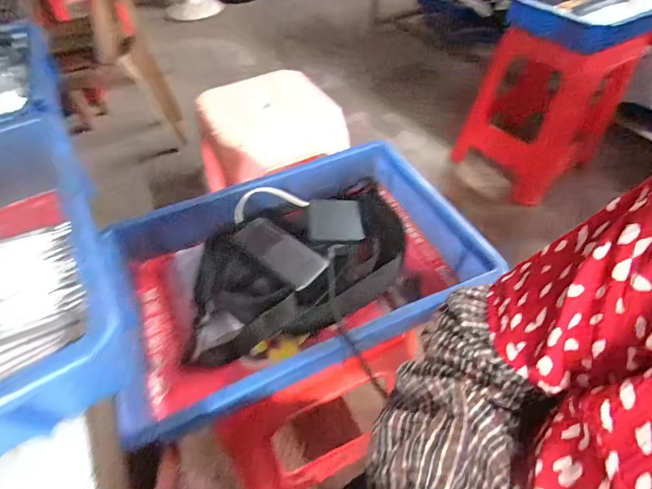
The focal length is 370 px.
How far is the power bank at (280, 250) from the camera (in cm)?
48.4
